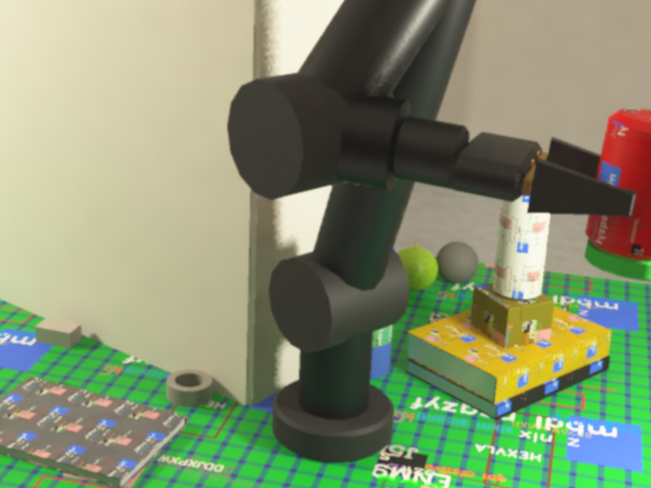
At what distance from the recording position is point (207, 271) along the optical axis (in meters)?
1.248

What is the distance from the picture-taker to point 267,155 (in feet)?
2.988

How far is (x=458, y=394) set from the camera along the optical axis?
1301 millimetres

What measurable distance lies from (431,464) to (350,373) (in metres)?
0.121

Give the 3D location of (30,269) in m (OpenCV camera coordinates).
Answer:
(-0.360, 0.031, 1.435)

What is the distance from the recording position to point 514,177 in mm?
845

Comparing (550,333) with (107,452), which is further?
(550,333)

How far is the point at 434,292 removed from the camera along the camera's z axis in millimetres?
1570

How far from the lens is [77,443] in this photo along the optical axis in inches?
45.69

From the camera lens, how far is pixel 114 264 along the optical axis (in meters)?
1.336

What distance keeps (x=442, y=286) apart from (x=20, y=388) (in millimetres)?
593

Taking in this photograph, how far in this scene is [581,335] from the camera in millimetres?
1355

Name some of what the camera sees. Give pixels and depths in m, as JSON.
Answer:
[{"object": "box", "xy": [511, 318], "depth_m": 1.300}, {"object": "block", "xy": [58, 332], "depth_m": 1.368}, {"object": "book", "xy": [73, 431], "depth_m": 1.181}]

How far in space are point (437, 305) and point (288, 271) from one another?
436 mm

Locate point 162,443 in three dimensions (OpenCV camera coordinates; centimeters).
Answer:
(-16.2, 19.8, 118.0)

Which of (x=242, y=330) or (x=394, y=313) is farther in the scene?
(x=242, y=330)

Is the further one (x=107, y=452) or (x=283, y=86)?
(x=107, y=452)

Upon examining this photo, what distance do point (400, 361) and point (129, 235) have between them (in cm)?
34.5
